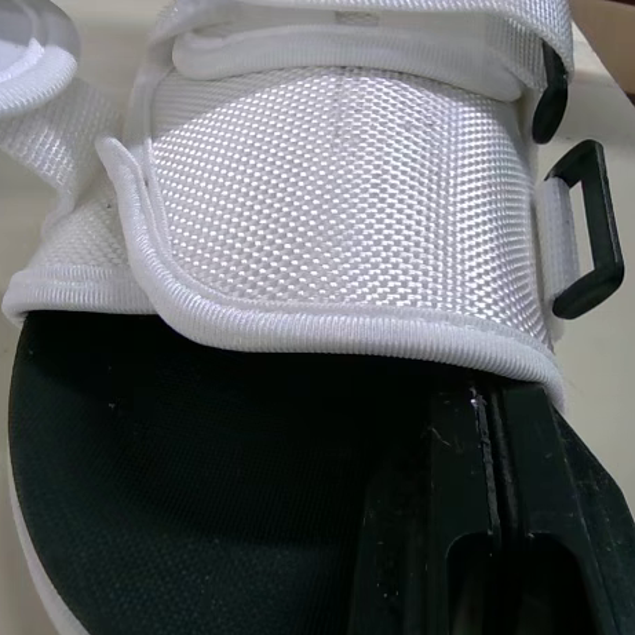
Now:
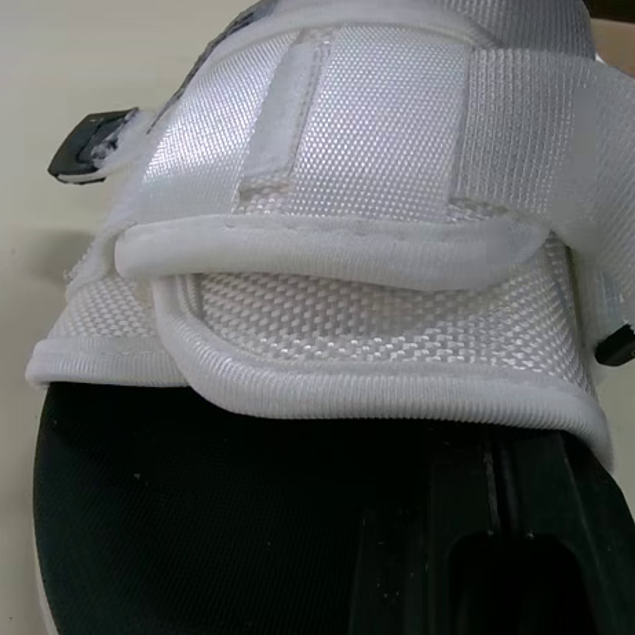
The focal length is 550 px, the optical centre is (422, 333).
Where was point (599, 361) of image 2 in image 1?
[556, 314]
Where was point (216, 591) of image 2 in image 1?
[190, 520]
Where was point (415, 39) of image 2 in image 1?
out of view
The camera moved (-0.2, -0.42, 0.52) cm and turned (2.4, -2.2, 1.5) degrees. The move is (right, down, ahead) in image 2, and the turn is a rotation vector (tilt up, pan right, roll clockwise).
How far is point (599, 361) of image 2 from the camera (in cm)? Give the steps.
In image 1: (556, 314)
Lens distortion: small
With the camera's turn undone = (556, 314) rotated by (-2.4, 2.2, -1.5) degrees = (578, 333)
Disparity in y = 333 − 361 = -28 px
Pixels from centre = 333 − 333 = 0 px
Depth = (focal length × move down − pixels from centre × move ahead) / disparity = (550 × (-0.42) − 0 × 0.52) / (-28) = (-231 − 0) / (-28) = -231 / (-28) = 8.2 cm
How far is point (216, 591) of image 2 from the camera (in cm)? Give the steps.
In image 1: (190, 520)
Lens distortion: small
With the camera's turn undone = (190, 520) rotated by (-2.4, 2.2, -1.5) degrees = (216, 549)
Disparity in y = 549 − 591 = -42 px
Pixels from centre = 549 − 333 = 216 px
Depth = (focal length × move down − pixels from centre × move ahead) / disparity = (550 × (-0.42) − 216 × 0.52) / (-42) = (-231 − 112.32) / (-42) = -343.32 / (-42) = 8.2 cm
